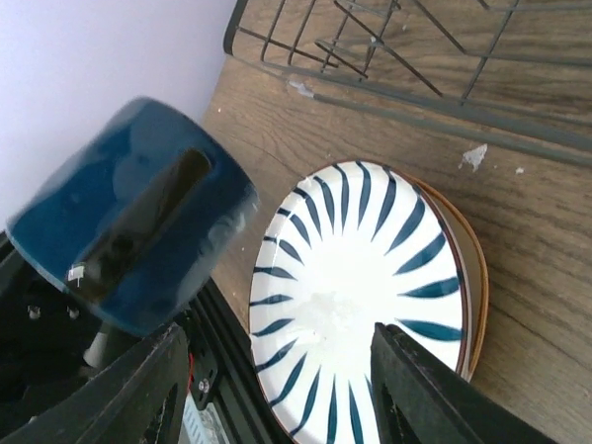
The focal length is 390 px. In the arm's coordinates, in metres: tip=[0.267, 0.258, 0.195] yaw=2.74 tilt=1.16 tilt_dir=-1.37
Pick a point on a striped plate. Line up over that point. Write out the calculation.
Striped plate: at (358, 253)
Where the gripper would land: (562, 363)
Offset right in the picture ≈ -0.093 m
Offset up in the picture ≈ 0.073 m
Picture right, in the arm's axes = (cos(yaw), sin(yaw)) = (cos(2.74), sin(2.74)) = (-0.920, 0.391)
Picture up, in the arm's axes = (-sin(yaw), cos(yaw)) = (-0.391, -0.920)
Move = offset right · picture right + offset up · picture up = -0.093 · (-0.920, 0.391) + 0.073 · (-0.391, -0.920) = (0.057, -0.104) m
Target = tip + move = (0.267, 0.258) + (0.057, -0.104) = (0.324, 0.154) m
Length of the move = √(0.057² + (-0.104)²) = 0.119 m
Already lined up (within 0.02 m)? 0.119 ≥ 0.02, so no
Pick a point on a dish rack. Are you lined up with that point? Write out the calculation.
Dish rack: at (480, 58)
Where the gripper would land: (562, 363)
Offset right in the picture ≈ 0.005 m (as if seen from straight overhead; perspective puts the point's pixel left of the landing spot)
Offset up in the picture ≈ 0.195 m
Picture right, in the arm's axes = (cos(yaw), sin(yaw)) = (cos(2.74), sin(2.74)) = (-0.920, 0.391)
Picture up, in the arm's axes = (-sin(yaw), cos(yaw)) = (-0.391, -0.920)
Move = offset right · picture right + offset up · picture up = 0.005 · (-0.920, 0.391) + 0.195 · (-0.391, -0.920) = (-0.081, -0.177) m
Target = tip + move = (0.267, 0.258) + (-0.081, -0.177) = (0.186, 0.081) m
Length of the move = √((-0.081)² + (-0.177)²) = 0.195 m
Lined up (within 0.02 m)? 0.195 ≥ 0.02, so no
